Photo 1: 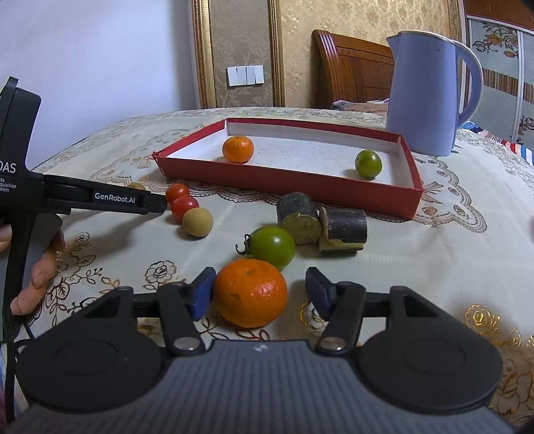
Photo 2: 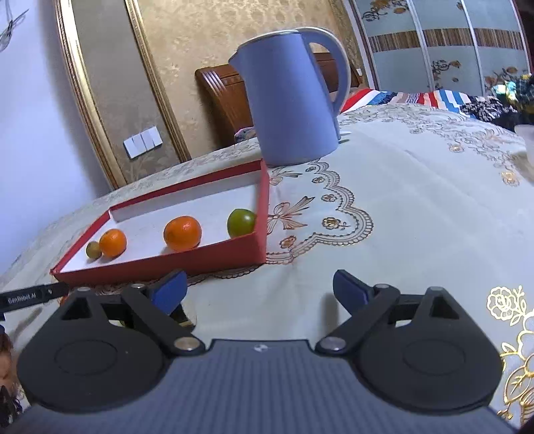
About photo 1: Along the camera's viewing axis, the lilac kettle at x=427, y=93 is 323 mm out.
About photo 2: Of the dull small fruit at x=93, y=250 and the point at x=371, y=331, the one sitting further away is the dull small fruit at x=93, y=250.
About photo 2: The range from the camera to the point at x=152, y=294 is 92 mm.
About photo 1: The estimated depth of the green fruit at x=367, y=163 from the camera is 267 mm.
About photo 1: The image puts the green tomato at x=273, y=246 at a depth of 159 mm.
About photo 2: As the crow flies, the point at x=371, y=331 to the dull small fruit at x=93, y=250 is 383 mm.
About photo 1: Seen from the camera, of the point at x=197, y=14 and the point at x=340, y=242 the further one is the point at x=197, y=14.
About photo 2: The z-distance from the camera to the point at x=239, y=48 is 361 mm.
